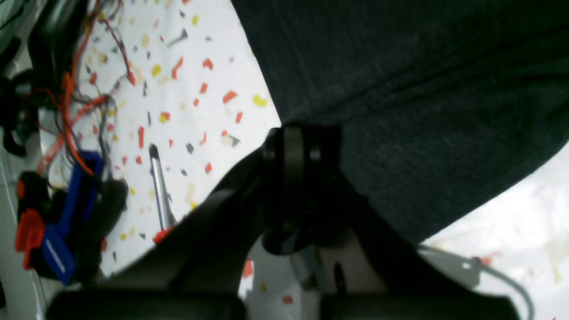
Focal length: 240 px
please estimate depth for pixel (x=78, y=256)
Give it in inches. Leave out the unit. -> 8.7
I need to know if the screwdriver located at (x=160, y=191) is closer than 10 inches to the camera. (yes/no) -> Yes.
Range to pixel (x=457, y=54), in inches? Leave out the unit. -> 4.3
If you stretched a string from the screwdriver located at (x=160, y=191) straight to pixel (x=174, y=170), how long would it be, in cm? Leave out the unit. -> 2.5
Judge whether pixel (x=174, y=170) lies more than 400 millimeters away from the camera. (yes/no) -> No.
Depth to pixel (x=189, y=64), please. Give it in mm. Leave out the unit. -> 186
